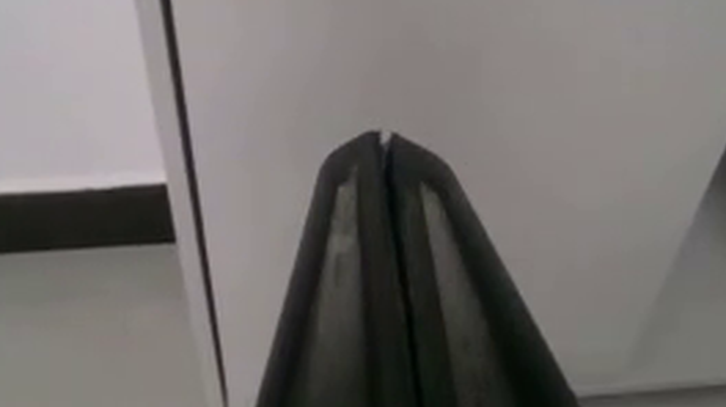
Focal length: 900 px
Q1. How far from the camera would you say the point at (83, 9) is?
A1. 51.4 cm

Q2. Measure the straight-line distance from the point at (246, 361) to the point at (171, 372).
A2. 20.2 cm

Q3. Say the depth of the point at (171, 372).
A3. 59.4 cm

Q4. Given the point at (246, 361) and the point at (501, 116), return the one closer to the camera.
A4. The point at (501, 116)

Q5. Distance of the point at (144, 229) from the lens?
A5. 63.0 cm

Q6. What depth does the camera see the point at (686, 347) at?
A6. 51.4 cm

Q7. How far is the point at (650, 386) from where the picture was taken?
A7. 49.8 cm

